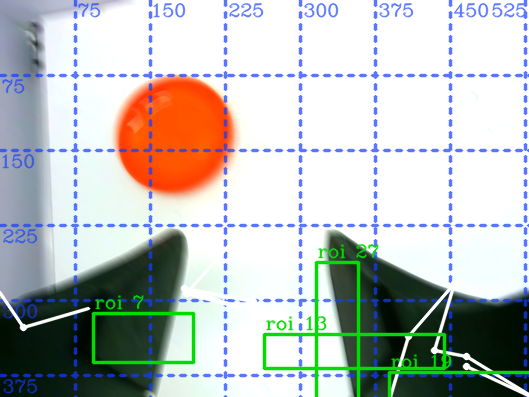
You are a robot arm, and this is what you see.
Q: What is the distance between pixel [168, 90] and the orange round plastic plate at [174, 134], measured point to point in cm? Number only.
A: 5.7
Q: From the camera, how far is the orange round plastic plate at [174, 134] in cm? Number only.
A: 41.0
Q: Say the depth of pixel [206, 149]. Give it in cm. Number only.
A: 40.6
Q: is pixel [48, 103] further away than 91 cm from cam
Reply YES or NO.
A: NO
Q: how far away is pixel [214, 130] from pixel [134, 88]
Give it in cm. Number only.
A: 13.1
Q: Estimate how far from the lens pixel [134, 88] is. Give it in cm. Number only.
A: 43.3
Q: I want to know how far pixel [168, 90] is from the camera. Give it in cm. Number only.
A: 41.2
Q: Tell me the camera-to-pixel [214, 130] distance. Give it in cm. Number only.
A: 40.6
